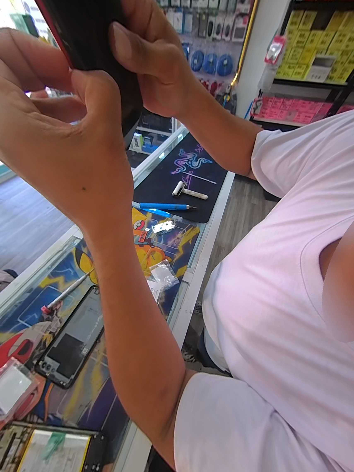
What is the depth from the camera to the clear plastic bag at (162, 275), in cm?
36.1
